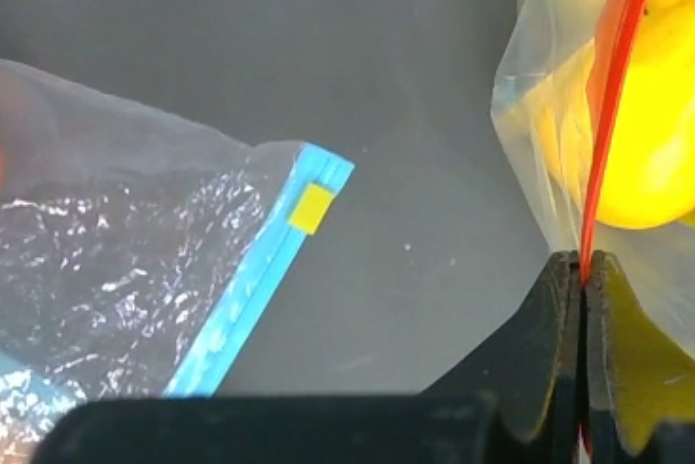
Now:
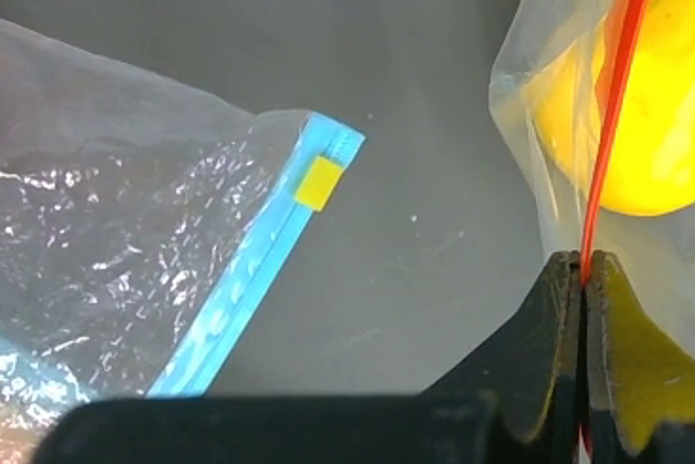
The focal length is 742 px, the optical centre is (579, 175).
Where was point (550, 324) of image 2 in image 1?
on the gripper
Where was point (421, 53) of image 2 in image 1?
[412, 88]
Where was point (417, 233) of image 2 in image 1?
[410, 259]
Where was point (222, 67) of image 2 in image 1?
[224, 103]
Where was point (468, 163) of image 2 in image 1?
[458, 191]
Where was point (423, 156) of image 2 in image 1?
[415, 185]
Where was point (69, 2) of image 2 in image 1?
[82, 45]
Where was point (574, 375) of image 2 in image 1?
on the gripper
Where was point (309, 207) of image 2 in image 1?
[303, 231]
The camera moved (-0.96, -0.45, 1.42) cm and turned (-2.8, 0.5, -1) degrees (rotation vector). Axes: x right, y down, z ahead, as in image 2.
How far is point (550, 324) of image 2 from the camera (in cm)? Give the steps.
Match in image 1: it moves with the camera, so can't triangulate
Depth by eye: about 10.3 cm
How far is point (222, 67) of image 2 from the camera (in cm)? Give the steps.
Match in image 1: (224, 103)
Lens distortion: small
With the camera's turn undone = (224, 103) rotated by (2.8, -0.5, 1) degrees = (215, 59)
Disparity in y = 59 - 67 = -8 px, too small to triangulate
Depth by eye: about 27.1 cm
